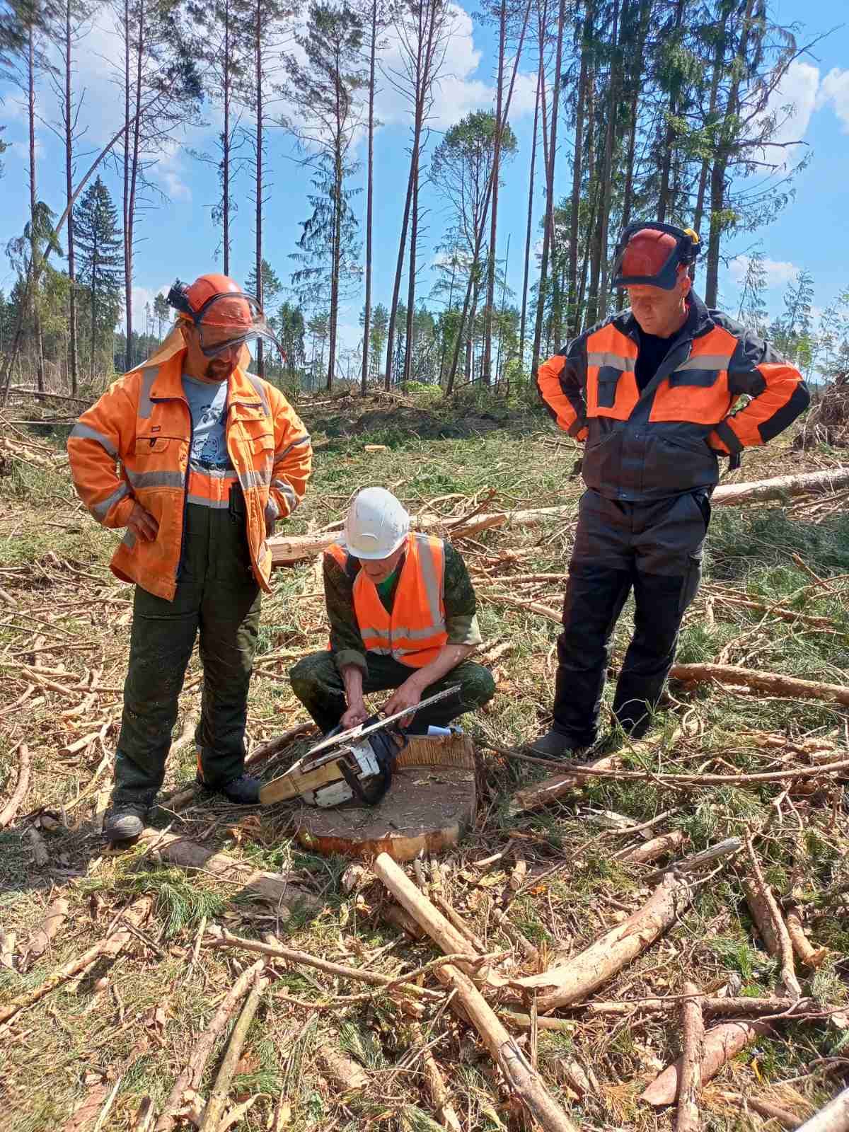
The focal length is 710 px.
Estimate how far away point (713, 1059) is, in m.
1.966
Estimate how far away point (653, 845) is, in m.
2.732
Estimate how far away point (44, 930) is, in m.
2.428
